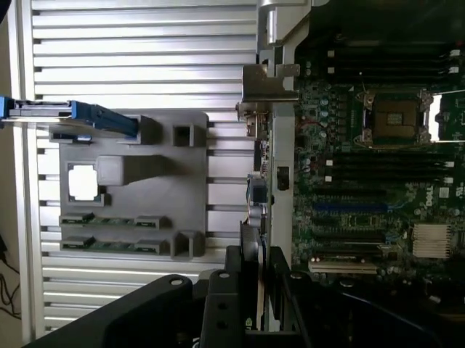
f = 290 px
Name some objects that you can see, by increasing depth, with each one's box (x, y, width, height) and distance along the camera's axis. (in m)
1. grey plastic block: [97, 155, 69, 31], 0.267 m
2. computer motherboard: [292, 36, 173, 247], 0.368 m
3. grey plastic block: [171, 231, 35, 27], 0.375 m
4. grey plastic block: [49, 132, 43, 13], 0.376 m
5. grey plastic block: [172, 124, 34, 23], 0.382 m
6. grey plastic block: [134, 239, 36, 15], 0.391 m
7. grey plastic block: [134, 216, 29, 13], 0.391 m
8. grey plastic block: [117, 115, 46, 30], 0.395 m
9. grey plastic block: [60, 212, 34, 12], 0.397 m
10. grey plastic block: [61, 236, 34, 13], 0.399 m
11. grey plastic block: [65, 162, 45, 45], 0.402 m

